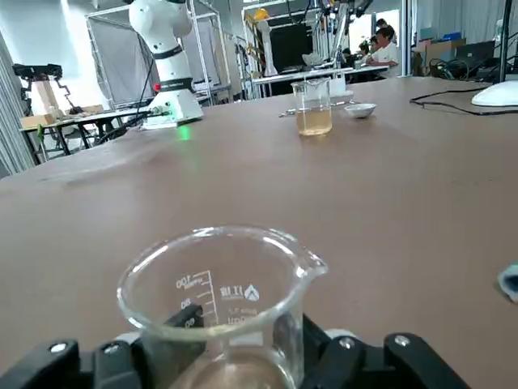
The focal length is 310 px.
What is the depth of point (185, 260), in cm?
13.1
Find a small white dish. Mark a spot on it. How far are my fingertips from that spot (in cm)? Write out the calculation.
Where the fingertips would meet: at (242, 305), depth ≈ 15.6 cm
Small white dish: at (358, 111), depth ≈ 69.2 cm
Forward = object depth - fingertip depth = 69.2 - 15.6 = 53.6 cm
Right of the fingertips ≈ 22.7 cm
Down from the fingertips ≈ -24.1 cm
Straight-line distance = sqrt(forward^2 + right^2 + down^2) = sqrt(53.6^2 + 22.7^2 + (-24.1)^2) = 63.0 cm
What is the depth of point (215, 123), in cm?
101.7
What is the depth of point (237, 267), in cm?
13.6
